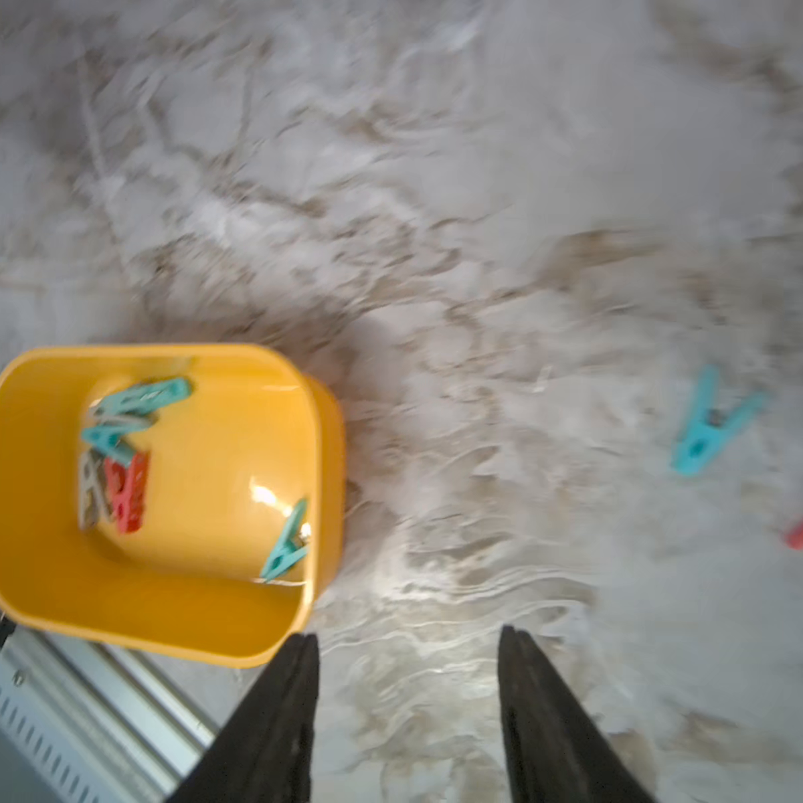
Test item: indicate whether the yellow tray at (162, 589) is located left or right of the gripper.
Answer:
left
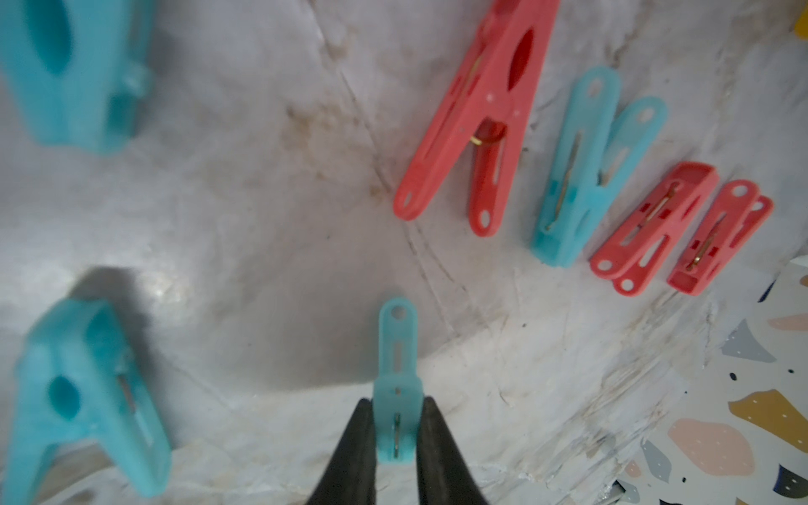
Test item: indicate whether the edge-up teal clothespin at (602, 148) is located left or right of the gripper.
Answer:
right
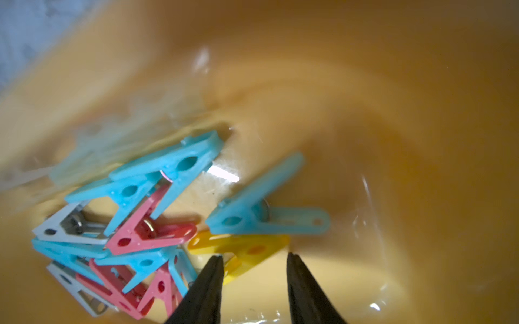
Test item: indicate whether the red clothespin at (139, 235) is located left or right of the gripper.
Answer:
left
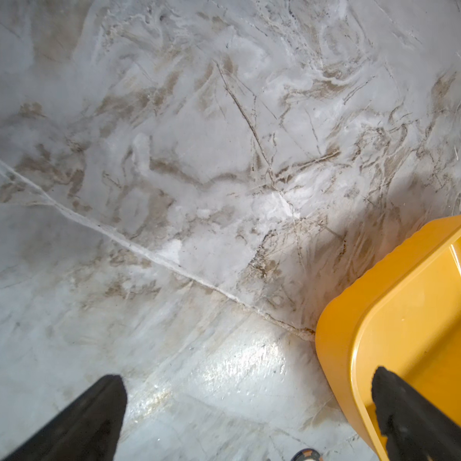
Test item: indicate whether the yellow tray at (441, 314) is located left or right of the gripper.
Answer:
right
